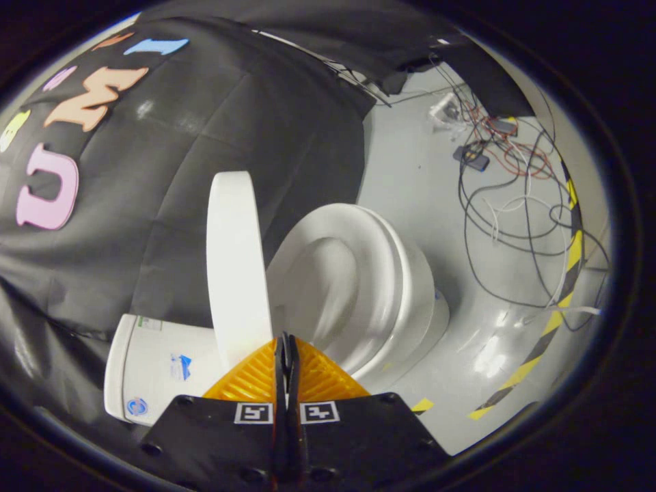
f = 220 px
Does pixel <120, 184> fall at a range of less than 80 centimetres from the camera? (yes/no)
Yes.
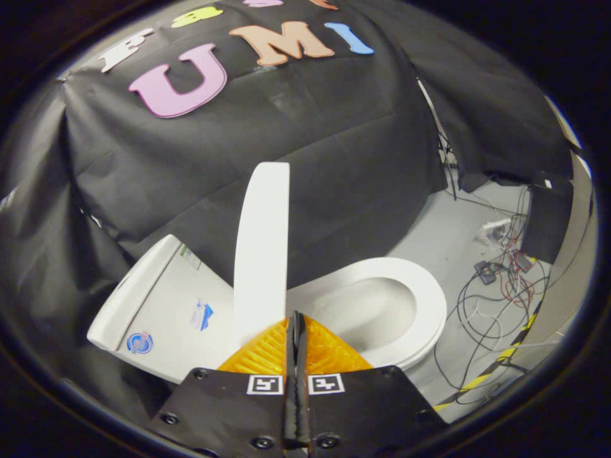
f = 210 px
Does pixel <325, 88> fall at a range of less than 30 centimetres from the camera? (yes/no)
No.
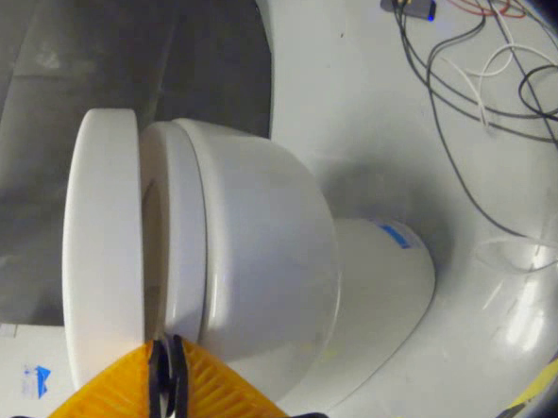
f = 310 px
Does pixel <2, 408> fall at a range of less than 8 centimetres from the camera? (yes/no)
No.
